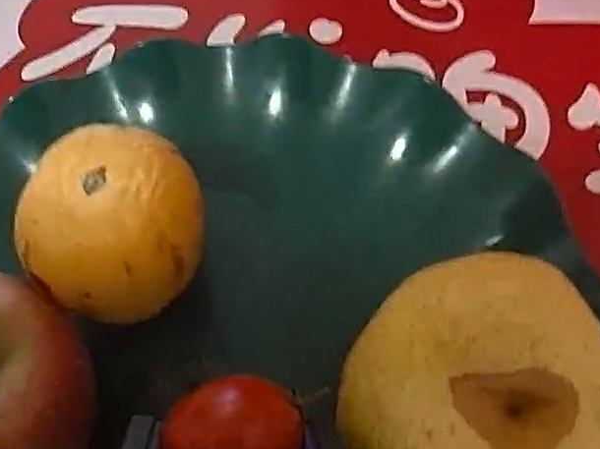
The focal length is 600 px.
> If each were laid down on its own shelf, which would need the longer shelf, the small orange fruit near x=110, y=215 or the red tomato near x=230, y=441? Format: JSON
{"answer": "the small orange fruit"}
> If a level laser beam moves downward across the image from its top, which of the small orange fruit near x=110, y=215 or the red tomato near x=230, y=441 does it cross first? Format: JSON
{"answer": "the small orange fruit"}
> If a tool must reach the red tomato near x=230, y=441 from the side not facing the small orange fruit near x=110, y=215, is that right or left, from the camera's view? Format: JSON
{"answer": "right"}
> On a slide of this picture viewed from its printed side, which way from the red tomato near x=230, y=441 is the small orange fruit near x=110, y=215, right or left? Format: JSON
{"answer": "left"}
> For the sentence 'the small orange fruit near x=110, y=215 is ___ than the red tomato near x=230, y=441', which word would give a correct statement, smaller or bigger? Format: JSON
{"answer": "bigger"}
